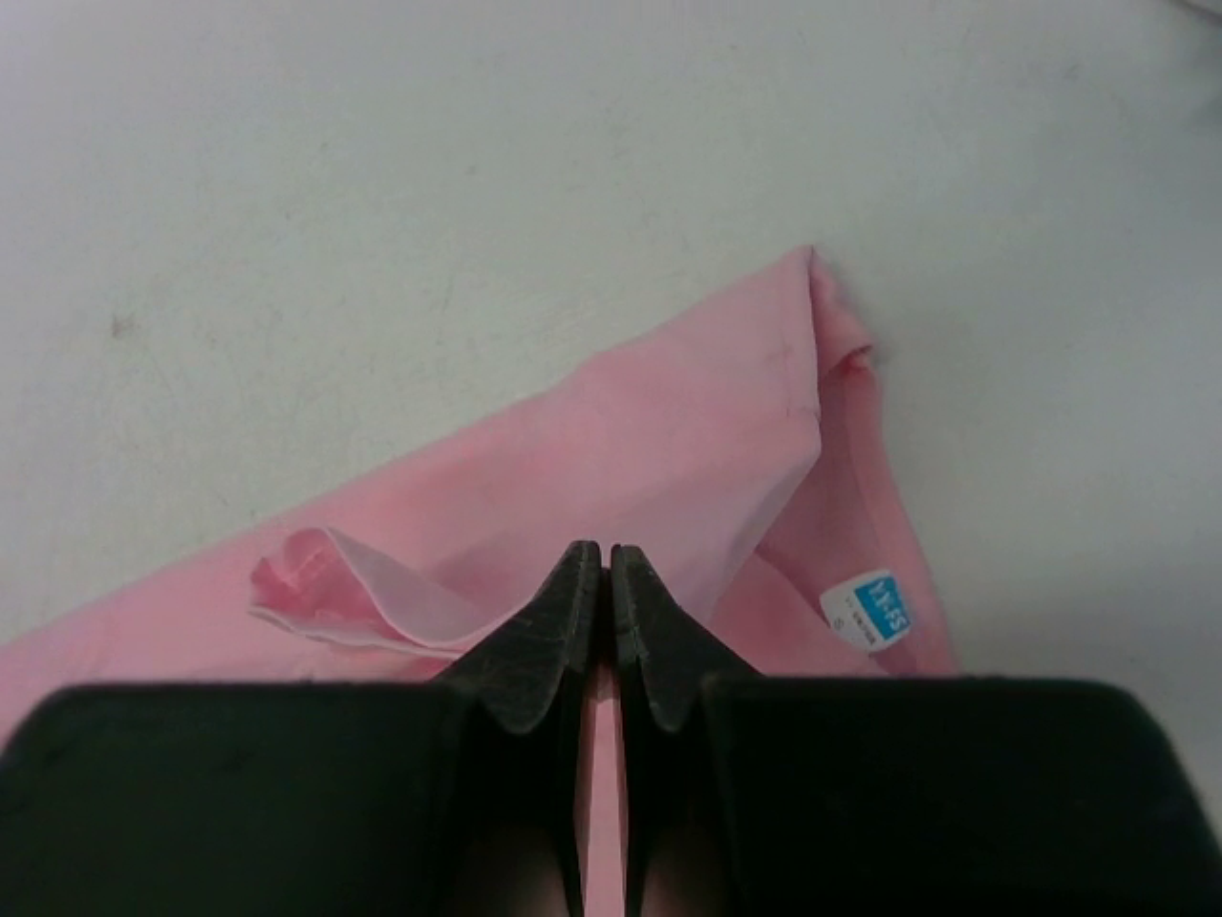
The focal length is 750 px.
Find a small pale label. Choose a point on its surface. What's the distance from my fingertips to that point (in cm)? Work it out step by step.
Where the fingertips would meet: at (589, 557), depth ≈ 14.9 cm
Small pale label: at (863, 610), depth ≈ 26.1 cm
Ahead = object depth − fingertip depth = 26.1 − 14.9 = 11.2 cm
Right of the fingertips ≈ 9.4 cm
Down from the fingertips ≈ 3.2 cm
Total distance = √(ahead² + right² + down²) = √(11.2² + 9.4² + 3.2²) = 15.0 cm
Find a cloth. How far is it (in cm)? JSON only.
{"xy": [715, 444], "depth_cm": 28.6}
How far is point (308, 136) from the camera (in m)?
0.36
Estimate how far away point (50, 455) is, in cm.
37.3
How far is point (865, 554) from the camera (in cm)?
26.4
